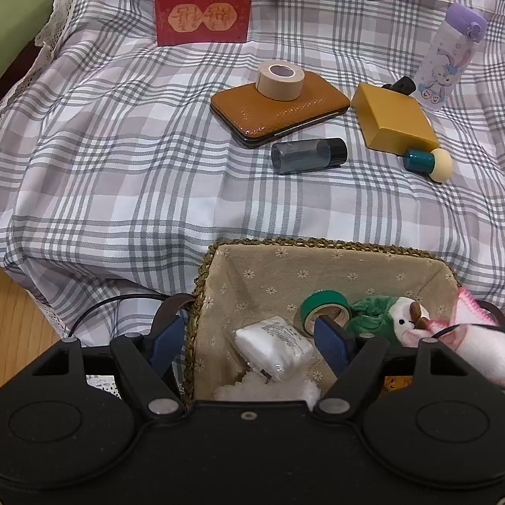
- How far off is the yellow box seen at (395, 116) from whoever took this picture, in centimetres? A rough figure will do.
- 27cm
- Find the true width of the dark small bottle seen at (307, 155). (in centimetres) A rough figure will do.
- 3cm
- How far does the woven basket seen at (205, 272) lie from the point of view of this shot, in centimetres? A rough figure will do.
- 21cm
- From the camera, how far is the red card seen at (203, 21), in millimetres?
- 319mm
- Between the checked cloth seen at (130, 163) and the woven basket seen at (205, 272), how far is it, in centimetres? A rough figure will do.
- 13cm
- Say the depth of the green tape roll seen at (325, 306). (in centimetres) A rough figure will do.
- 25cm
